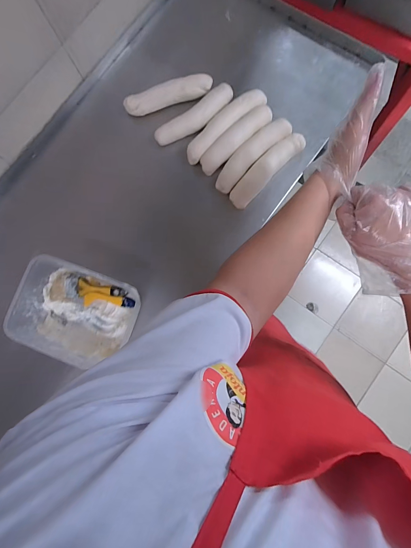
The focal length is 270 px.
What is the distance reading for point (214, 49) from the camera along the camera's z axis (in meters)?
0.756

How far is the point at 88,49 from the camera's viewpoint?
0.701 m

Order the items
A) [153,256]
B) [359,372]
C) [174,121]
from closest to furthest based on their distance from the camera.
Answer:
[174,121]
[153,256]
[359,372]

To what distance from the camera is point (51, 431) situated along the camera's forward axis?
0.159 metres

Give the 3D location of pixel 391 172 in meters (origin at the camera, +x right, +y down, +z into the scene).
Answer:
(1.075, -0.582, 1.548)

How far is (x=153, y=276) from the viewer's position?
76.2 cm

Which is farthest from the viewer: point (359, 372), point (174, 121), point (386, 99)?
point (359, 372)

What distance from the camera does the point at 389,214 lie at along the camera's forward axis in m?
0.334

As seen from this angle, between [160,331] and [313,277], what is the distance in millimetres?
1320

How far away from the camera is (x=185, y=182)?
0.758 metres

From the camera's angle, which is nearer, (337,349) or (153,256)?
(153,256)

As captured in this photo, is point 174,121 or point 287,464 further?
point 174,121

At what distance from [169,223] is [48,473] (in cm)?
68.5

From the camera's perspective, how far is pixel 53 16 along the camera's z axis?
1.970 feet

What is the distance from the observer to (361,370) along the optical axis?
137.5 cm

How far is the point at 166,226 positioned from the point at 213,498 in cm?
68.1

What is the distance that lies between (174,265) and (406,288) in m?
0.581

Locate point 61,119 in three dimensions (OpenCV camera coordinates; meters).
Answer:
(-0.402, -0.431, 0.749)

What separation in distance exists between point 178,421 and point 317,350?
1.424 metres

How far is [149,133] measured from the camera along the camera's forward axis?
716mm

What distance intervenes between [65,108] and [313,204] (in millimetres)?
742

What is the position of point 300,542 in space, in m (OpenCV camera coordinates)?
(0.056, 0.158, 0.157)

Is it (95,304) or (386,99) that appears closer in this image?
(95,304)
